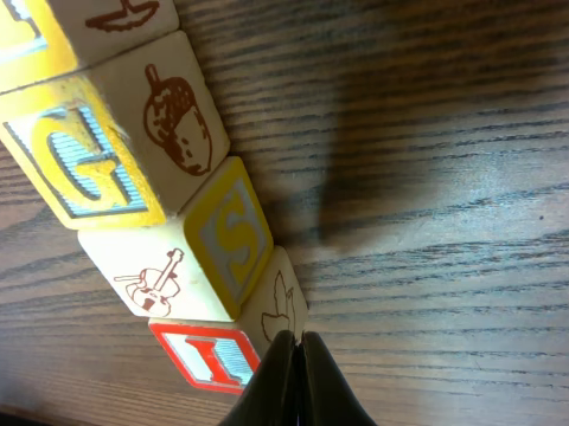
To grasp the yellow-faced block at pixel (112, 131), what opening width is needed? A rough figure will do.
4 centimetres
